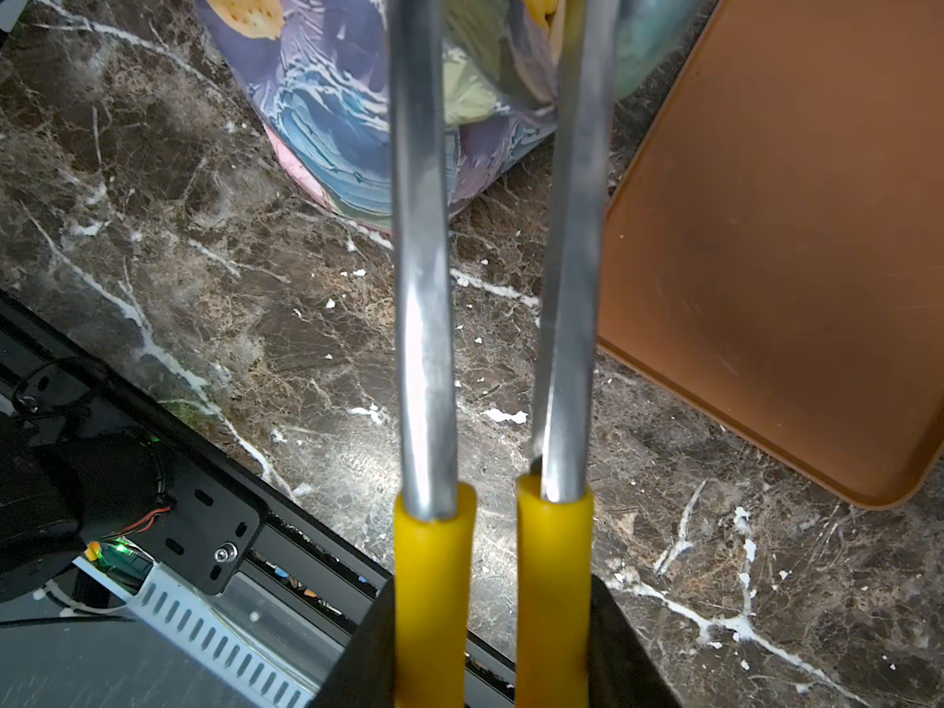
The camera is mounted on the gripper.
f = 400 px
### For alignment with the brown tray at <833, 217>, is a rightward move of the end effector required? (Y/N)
Y

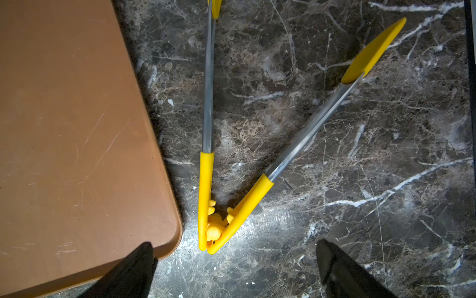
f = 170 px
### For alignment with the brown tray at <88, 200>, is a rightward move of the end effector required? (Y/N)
N

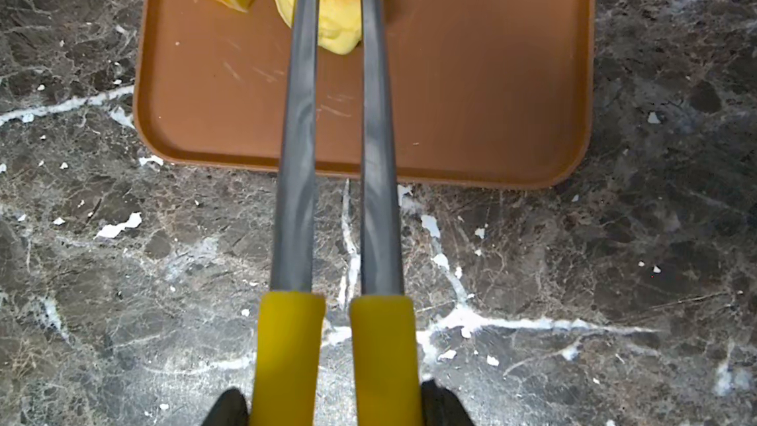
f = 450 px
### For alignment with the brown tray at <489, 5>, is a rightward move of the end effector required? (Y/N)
Y

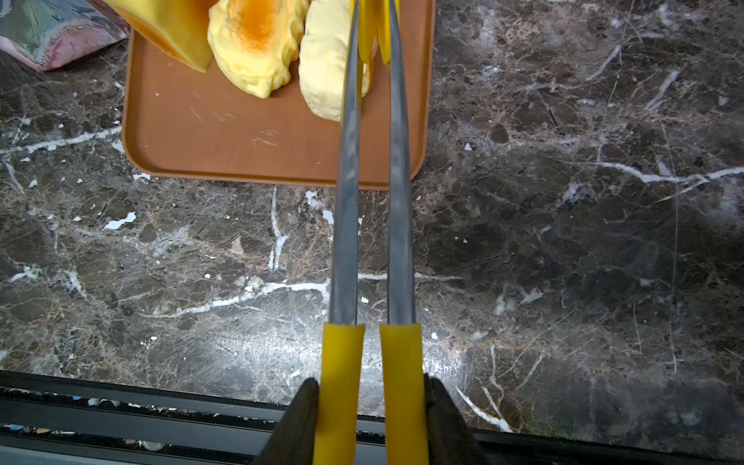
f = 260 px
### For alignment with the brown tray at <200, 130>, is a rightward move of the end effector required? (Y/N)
N

